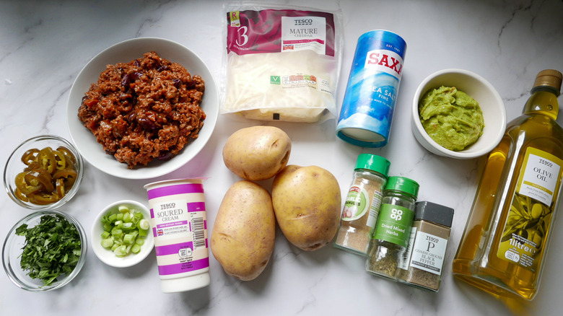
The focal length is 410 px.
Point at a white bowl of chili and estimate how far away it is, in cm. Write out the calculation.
Pixel: (129, 56)
Opposite edges: (81, 153), (201, 60)
Apparent size = √((201 − 81)² + (153 − 60)²) = 152 px
Physical size ≈ 20.1 cm
Distance = focal length × physical size ÷ apparent size = 410 × 20.1 ÷ 152 = 54.2 cm
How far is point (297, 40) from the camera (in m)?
0.581
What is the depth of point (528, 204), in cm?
50.7
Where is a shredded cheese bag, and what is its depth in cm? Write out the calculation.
Pixel: (281, 64)
Opposite edges: (227, 37), (335, 91)
Apparent size = √((335 − 227)² + (91 − 37)²) = 121 px
Physical size ≈ 17.2 cm
Distance = focal length × physical size ÷ apparent size = 410 × 17.2 ÷ 121 = 58.3 cm
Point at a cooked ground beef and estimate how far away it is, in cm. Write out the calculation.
Pixel: (144, 109)
Opposite edges: (82, 122), (202, 96)
Apparent size = √((202 − 82)² + (122 − 96)²) = 123 px
Physical size ≈ 15.8 cm
Distance = focal length × physical size ÷ apparent size = 410 × 15.8 ÷ 123 = 52.7 cm
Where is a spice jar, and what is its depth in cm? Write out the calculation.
Pixel: (392, 227)
Opposite edges: (380, 275), (406, 177)
Apparent size = √((406 − 380)² + (275 − 177)²) = 101 px
Physical size ≈ 13.1 cm
Distance = focal length × physical size ÷ apparent size = 410 × 13.1 ÷ 101 = 53.2 cm
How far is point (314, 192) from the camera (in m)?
0.492
